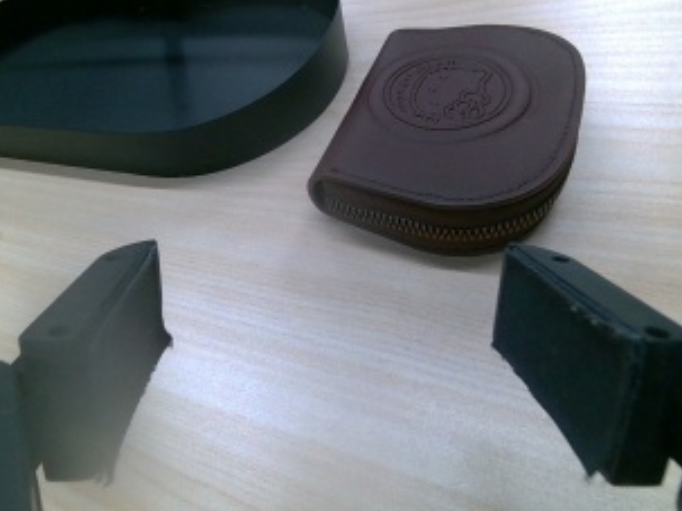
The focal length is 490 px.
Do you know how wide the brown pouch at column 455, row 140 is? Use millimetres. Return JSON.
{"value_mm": 85}
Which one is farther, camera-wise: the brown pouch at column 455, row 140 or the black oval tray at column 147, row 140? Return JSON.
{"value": "black oval tray"}
